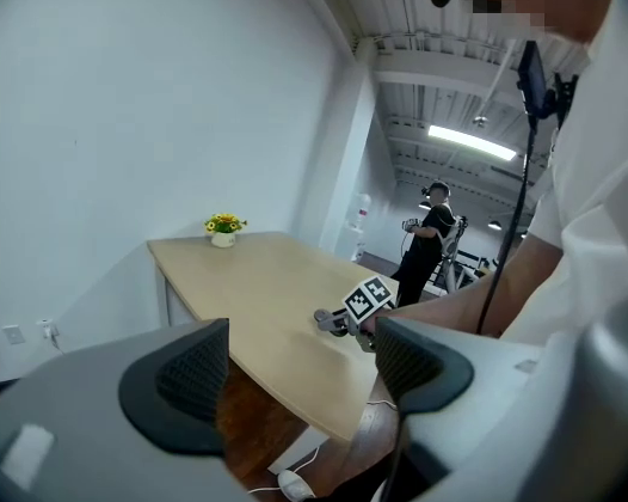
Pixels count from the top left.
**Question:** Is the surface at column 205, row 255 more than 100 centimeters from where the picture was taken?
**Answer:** no

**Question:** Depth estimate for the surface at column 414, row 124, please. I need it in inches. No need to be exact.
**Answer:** Around 100 inches.

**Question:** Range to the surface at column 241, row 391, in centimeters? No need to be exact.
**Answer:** Close to 90 centimeters.

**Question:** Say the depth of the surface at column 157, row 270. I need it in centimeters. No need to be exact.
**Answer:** Depth: 68 centimeters.

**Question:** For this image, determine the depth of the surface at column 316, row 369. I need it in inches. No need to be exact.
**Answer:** Looks like 15 inches.

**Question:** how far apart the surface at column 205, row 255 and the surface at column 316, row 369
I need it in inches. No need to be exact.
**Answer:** About 26 inches apart.

